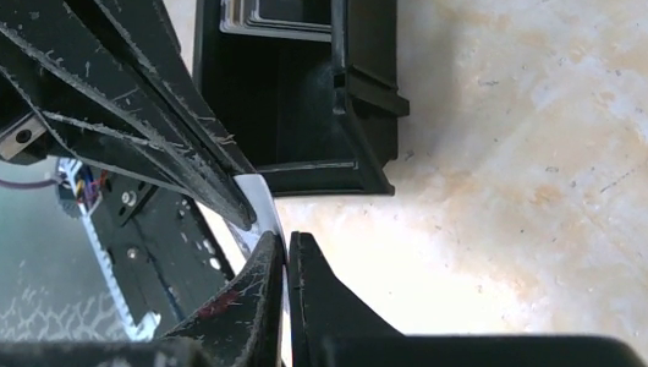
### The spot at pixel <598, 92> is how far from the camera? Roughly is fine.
275 millimetres

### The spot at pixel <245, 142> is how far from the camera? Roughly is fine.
367 millimetres

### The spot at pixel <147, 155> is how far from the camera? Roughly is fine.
179 millimetres

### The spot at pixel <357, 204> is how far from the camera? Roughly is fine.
353 millimetres

